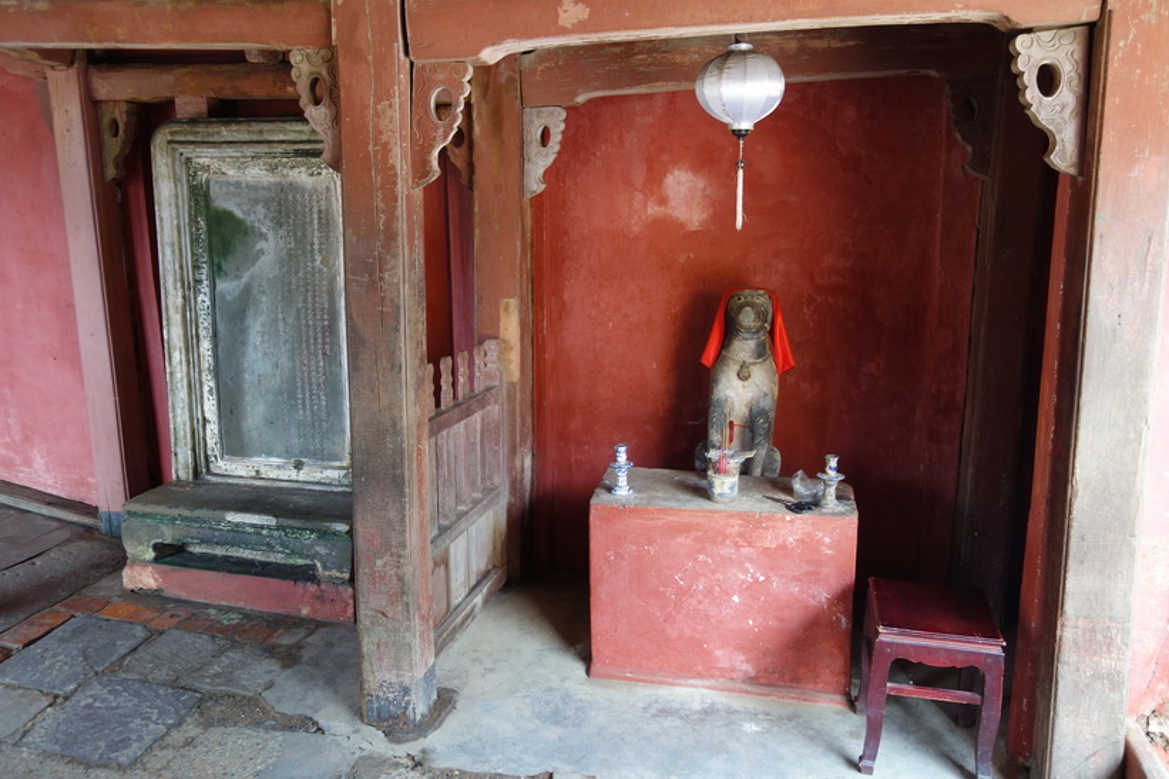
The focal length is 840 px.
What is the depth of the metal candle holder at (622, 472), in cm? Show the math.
Endpoints: (621, 443), (621, 495)
Actual size: about 24.4 cm
Size in pixels = 495 - 443 = 52 px
Depth = focal length * actual size / size in pixels = 840 * 24.4 / 52 = 394.2 cm
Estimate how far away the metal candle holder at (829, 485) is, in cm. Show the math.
Endpoints: (835, 454), (823, 508)
Actual size: about 24.5 cm
Size in pixels = sqrt((835 - 823)^2 + (508 - 454)^2) = 55 px
Depth = focal length * actual size / size in pixels = 840 * 24.5 / 55 = 374.2 cm
